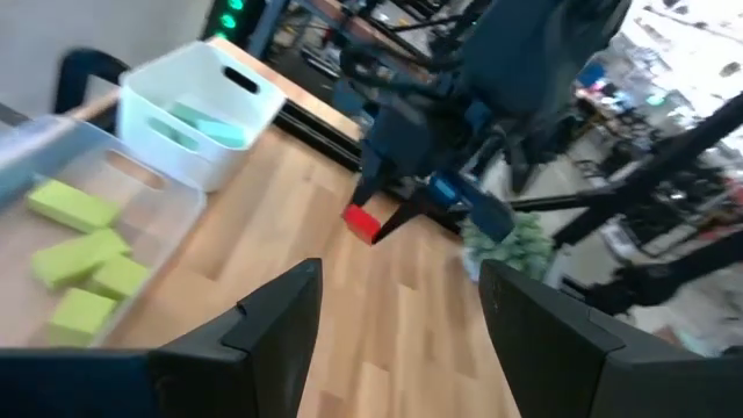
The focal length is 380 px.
To line the hand up with the yellow-green cube seen at <117, 279>, how far left or right, and how far up or down in cm? left 21.1 cm, then down 9.4 cm
For the fingertips to meet the yellow-green block seen at <84, 311>, what sideways, vertical and forward/back shift is required in cm? left 21.8 cm, then down 10.2 cm, then forward 12.8 cm
Give me the range from the camera to the yellow-green cube seen at <117, 279>. Report lengths in cm. 29.2 cm
